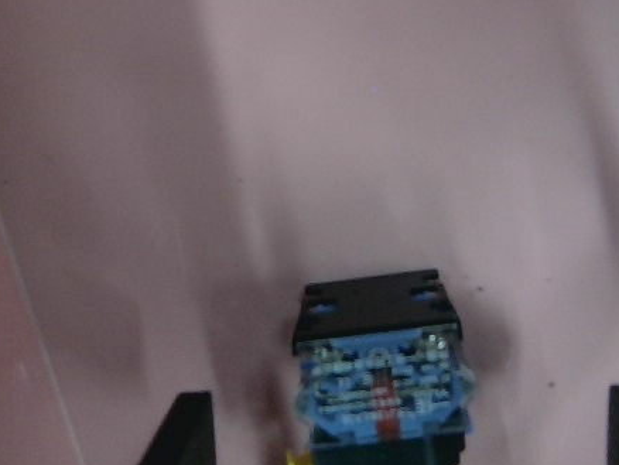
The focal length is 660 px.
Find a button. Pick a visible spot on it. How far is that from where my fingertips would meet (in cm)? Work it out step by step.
Where the fingertips would meet: at (406, 404), depth ≈ 16.0 cm
Button: at (382, 385), depth ≈ 13.3 cm
Ahead = object depth - fingertip depth = 13.3 - 16.0 = -2.7 cm
Right of the fingertips ≈ -0.7 cm
Down from the fingertips ≈ -1.4 cm
Distance = √(ahead² + right² + down²) = √((-2.7)² + (-0.7)² + (-1.4)²) = 3.1 cm
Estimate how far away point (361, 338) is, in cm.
13.1
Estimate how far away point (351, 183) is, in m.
0.152
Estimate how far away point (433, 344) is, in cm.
13.2
